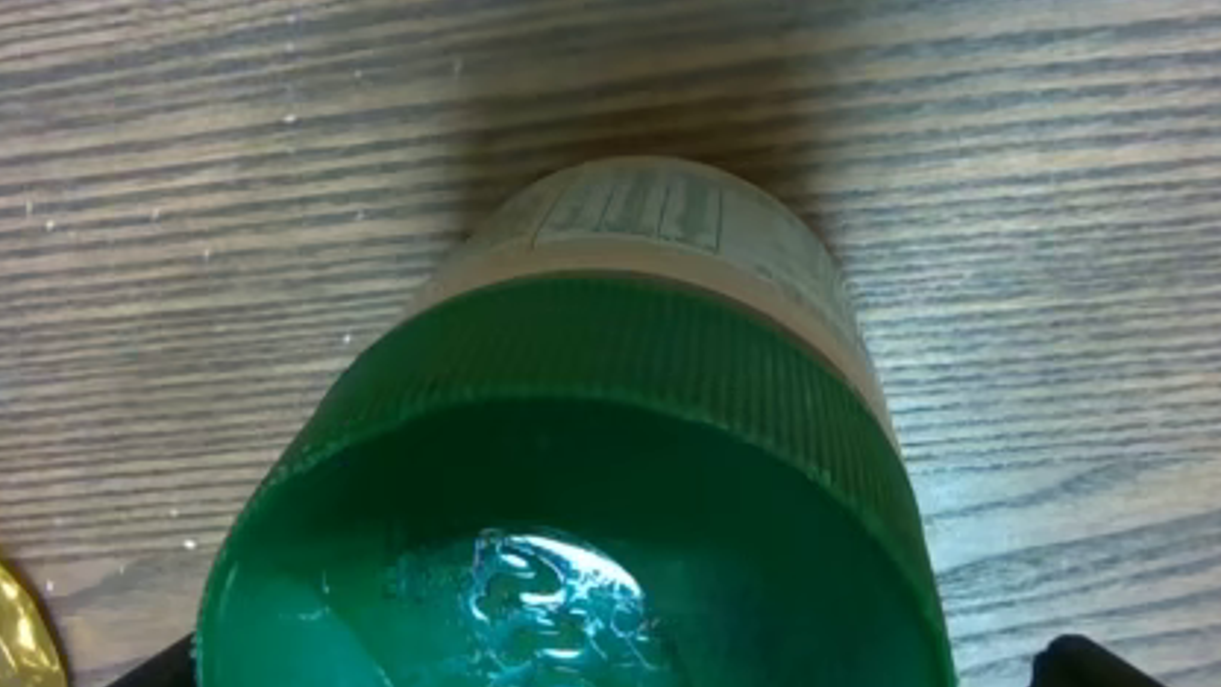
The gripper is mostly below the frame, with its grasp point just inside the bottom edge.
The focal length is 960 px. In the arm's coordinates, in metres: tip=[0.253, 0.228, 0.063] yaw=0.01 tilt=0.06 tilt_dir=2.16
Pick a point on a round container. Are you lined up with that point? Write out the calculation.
Round container: at (570, 635)
Spot straight below the gripper: (667, 683)
Gap right in the image ≈ -0.008 m
Gap up in the image ≈ 0.017 m
Image right, in the arm's axes = (cos(yaw), sin(yaw)) = (cos(0.01), sin(0.01)) = (1.000, 0.010)
Image up, in the arm's axes = (-sin(yaw), cos(yaw)) = (-0.010, 1.000)
Move = gap right * image right + gap up * image up = -0.008 * (1.000, 0.010) + 0.017 * (-0.010, 1.000) = (-0.008, 0.017) m
New position = tip + move = (0.253, 0.228) + (-0.008, 0.017) = (0.245, 0.245) m
Distance to move = sqrt((-0.008)^2 + 0.017^2) = 0.019 m
Lined up (within 0.02 m)? 0.019 < 0.02, so yes
